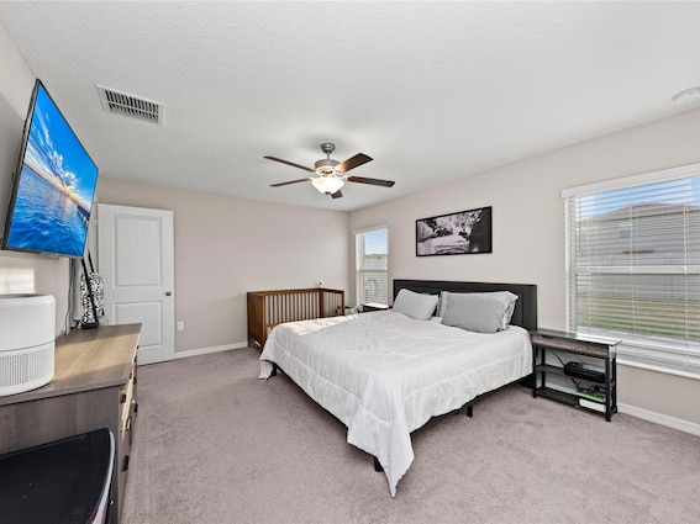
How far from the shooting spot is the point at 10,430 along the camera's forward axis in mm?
1150

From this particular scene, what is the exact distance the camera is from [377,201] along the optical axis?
5.36m

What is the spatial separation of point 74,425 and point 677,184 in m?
4.20

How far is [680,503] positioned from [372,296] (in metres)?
4.35

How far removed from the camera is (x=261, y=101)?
6.98ft

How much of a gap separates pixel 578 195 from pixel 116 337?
13.8 feet

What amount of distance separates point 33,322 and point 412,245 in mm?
4291

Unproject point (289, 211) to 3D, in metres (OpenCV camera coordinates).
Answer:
(-1.10, -0.91, 5.37)

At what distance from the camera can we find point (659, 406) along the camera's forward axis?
2.48 metres

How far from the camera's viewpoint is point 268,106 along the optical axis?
2189 millimetres

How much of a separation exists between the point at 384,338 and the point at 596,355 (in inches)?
70.7

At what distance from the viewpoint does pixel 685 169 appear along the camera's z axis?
237cm

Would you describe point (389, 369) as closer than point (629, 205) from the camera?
Yes

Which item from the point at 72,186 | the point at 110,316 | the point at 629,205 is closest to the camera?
the point at 72,186

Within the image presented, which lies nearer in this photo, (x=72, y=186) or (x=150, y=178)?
(x=72, y=186)

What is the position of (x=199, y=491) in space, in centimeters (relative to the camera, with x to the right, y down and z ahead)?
(-88, 134, 174)

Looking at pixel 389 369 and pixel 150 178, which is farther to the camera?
pixel 150 178

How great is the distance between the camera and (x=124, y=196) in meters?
3.93

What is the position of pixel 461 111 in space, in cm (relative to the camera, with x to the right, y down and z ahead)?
(85, -116, 232)

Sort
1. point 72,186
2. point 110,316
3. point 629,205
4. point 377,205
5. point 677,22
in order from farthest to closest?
point 377,205 > point 110,316 > point 629,205 > point 72,186 > point 677,22

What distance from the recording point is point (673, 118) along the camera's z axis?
2.45 metres

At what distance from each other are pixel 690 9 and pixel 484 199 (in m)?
2.37

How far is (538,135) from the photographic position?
109 inches
